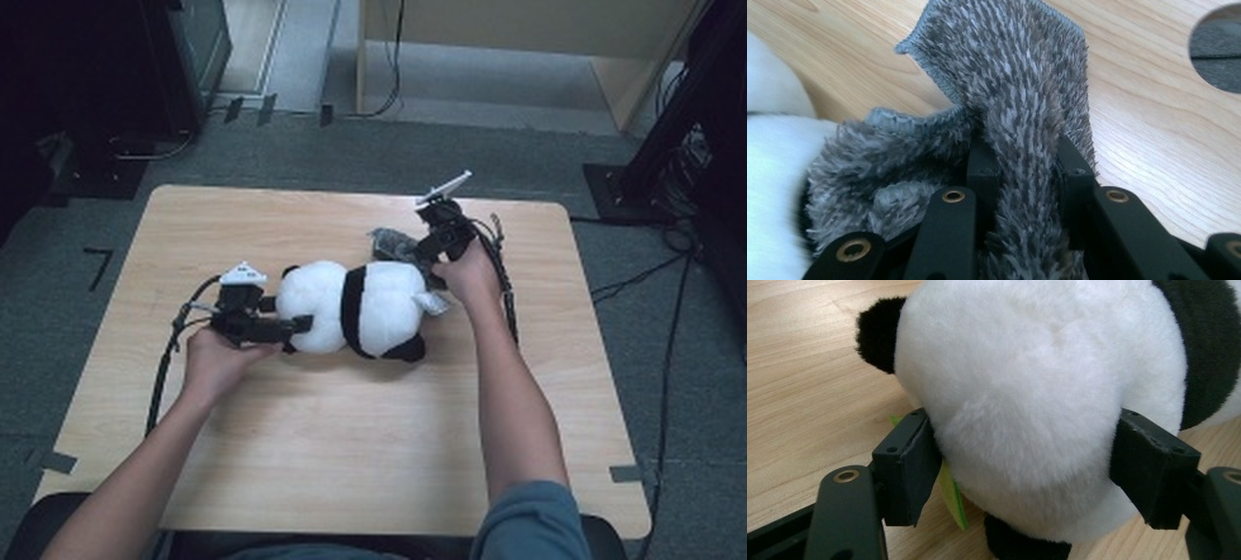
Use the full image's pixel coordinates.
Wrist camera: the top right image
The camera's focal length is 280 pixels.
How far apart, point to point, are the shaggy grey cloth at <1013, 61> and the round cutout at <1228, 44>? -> Approx. 13.4cm.
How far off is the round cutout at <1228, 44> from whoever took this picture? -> Approx. 14.5cm.
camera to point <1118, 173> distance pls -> Approx. 14.5cm.
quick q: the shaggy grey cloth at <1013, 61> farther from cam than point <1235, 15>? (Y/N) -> N.
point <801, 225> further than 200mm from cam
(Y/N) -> N.
